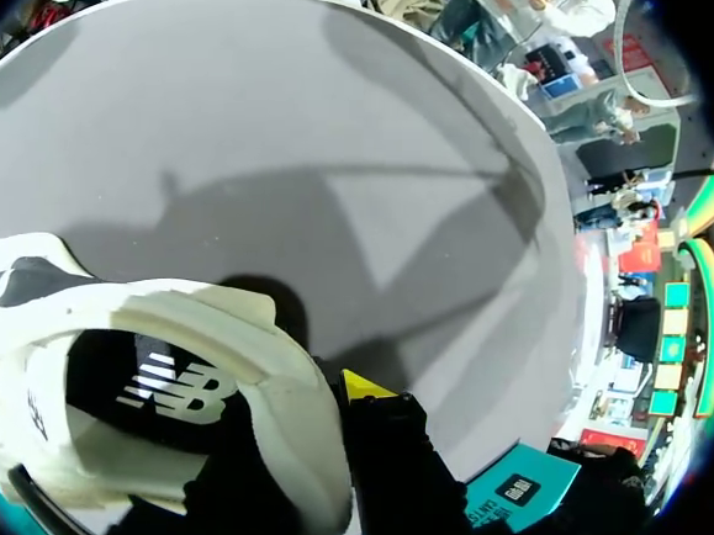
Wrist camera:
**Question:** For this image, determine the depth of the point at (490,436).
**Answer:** ~259 mm

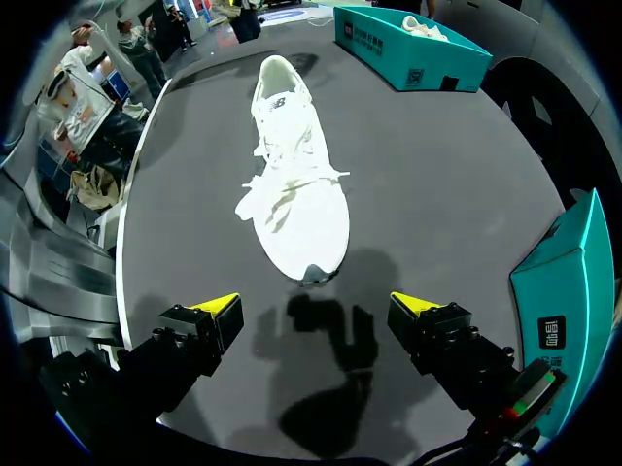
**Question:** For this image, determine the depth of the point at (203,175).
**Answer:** ~296 mm

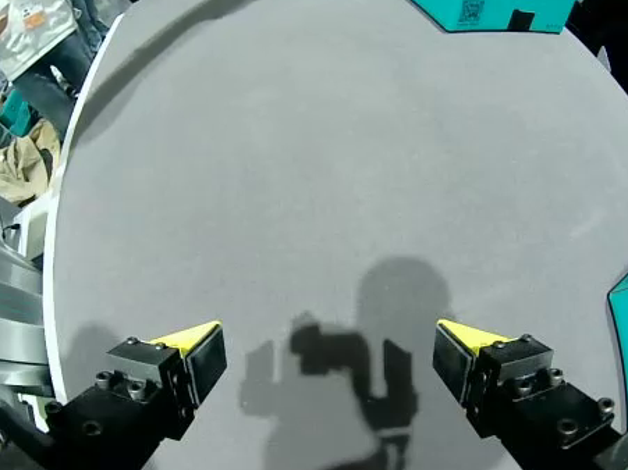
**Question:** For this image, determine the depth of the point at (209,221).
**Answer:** ~264 mm

